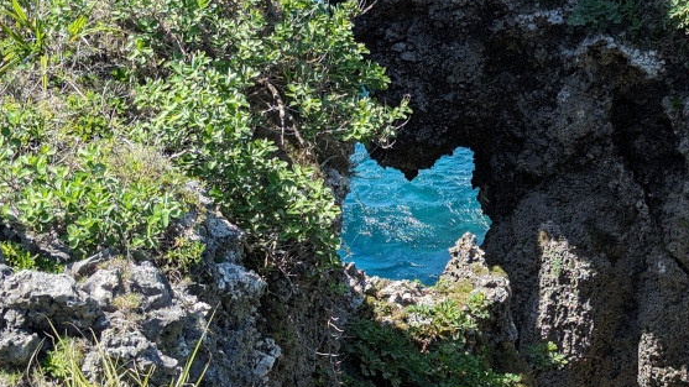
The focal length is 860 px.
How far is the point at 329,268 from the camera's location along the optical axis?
5201mm

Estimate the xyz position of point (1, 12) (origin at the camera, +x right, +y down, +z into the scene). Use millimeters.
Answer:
(-2200, -1162, 5880)

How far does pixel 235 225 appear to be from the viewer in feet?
16.0

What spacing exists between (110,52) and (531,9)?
5.22 metres

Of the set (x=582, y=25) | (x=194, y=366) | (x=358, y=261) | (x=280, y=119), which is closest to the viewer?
(x=194, y=366)

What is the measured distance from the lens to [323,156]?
6.13 meters

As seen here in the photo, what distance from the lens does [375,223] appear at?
722 inches

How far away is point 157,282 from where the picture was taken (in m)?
4.14

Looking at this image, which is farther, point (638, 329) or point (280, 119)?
point (638, 329)

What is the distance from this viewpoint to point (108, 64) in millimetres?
5902

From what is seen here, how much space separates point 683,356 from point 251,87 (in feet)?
21.2

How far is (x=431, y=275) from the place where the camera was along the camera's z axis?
1702 cm

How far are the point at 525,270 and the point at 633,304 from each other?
1.40 meters

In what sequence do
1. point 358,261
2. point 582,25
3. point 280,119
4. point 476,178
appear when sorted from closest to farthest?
point 280,119 → point 582,25 → point 476,178 → point 358,261

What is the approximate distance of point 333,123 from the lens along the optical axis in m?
5.94

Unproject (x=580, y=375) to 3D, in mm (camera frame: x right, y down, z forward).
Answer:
(2879, 2218, 10144)

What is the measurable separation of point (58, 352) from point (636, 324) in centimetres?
783

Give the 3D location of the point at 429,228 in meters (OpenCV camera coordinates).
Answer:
(1.84, 0.74, 18.25)

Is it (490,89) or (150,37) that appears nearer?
(150,37)

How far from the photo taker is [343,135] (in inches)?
231

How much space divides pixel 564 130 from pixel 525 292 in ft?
6.59

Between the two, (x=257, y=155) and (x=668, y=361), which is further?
(x=668, y=361)

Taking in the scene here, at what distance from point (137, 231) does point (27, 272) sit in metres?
0.56
